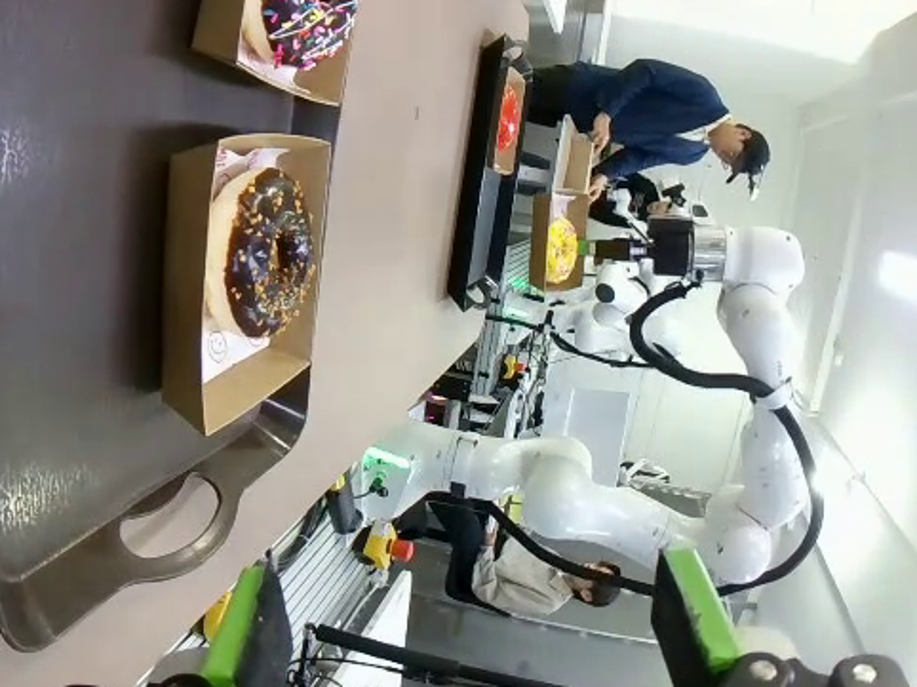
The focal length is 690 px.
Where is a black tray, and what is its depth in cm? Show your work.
Pixel: (487, 191)
Edge pixels: (469, 308), (510, 39)
Size in pixels = √((510 - 469)² + (308 - 39)²) = 272 px
True size ≈ 40.4 cm
Depth = focal length · true size / size in pixels = 690 · 40.4 / 272 = 102.5 cm
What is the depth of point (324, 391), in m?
0.585
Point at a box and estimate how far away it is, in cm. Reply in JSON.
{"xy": [208, 394], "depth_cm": 34.0}
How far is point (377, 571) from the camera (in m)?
1.333
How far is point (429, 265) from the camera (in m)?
0.855
